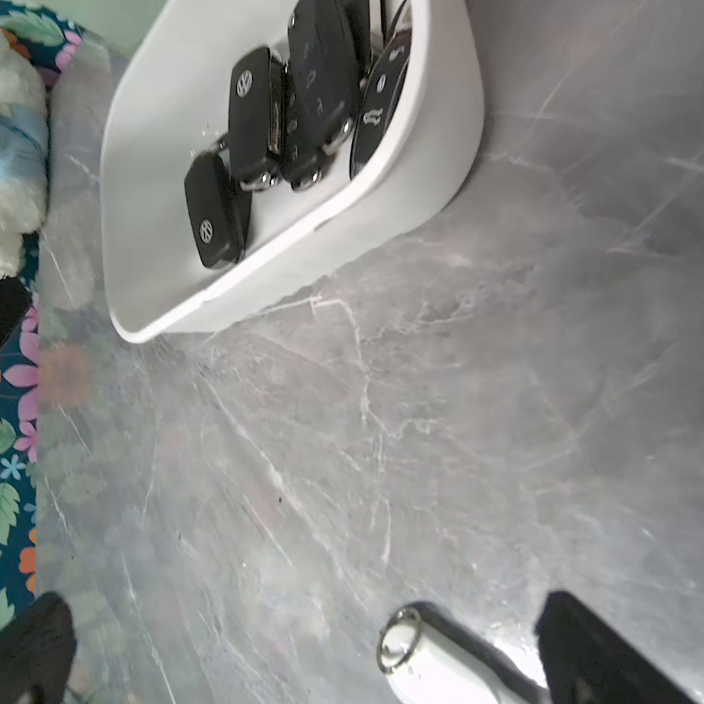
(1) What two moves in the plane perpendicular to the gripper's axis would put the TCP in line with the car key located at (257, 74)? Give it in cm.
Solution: The gripper should go 1.9cm left and 9.5cm up.
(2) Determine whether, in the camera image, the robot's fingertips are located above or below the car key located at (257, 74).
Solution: The robot's fingertips appear below the car key located at (257, 74) in the camera image.
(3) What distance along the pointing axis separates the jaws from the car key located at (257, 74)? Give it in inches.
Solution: Close to 8.9in.
